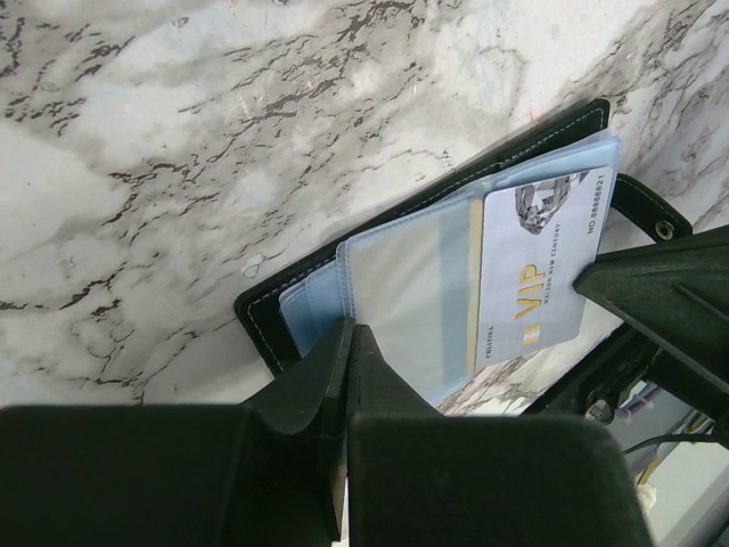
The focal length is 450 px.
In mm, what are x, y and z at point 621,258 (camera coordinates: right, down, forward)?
(107, -9, 186)

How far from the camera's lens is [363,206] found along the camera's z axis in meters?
0.139

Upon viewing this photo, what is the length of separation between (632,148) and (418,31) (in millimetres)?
147

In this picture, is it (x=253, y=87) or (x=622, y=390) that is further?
(x=622, y=390)

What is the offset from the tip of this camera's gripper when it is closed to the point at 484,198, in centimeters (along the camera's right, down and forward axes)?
(4.7, -4.7, 0.6)

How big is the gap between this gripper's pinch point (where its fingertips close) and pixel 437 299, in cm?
3.9

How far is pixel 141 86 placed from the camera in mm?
91

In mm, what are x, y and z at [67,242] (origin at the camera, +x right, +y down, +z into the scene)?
(-66, -8, 97)

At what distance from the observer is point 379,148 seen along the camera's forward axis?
5.17 inches

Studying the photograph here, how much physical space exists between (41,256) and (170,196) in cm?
3.0

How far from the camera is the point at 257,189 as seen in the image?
116 mm

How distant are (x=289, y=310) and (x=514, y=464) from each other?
0.113m

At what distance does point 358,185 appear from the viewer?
13.3cm

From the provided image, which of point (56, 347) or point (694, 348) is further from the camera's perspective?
point (694, 348)

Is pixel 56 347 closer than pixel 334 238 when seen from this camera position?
Yes

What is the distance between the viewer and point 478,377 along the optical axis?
0.784 feet

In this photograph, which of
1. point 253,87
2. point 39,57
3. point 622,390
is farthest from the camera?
point 622,390

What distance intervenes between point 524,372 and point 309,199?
198mm

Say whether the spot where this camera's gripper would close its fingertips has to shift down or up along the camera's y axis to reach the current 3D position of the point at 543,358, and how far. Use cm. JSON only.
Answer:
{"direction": "down", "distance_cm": 3.1}

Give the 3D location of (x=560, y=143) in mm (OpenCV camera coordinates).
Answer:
(75, -53, 172)

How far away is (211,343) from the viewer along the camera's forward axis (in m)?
0.131

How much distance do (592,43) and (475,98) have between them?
58mm

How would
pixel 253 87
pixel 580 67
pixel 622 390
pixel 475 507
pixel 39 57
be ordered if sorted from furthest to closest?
pixel 622 390
pixel 580 67
pixel 253 87
pixel 39 57
pixel 475 507

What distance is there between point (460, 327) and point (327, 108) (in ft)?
0.340

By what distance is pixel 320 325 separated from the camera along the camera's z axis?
0.480 ft

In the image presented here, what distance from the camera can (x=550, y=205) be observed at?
0.168m

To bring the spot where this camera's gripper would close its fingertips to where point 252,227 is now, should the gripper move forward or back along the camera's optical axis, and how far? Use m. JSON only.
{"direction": "back", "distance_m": 0.029}
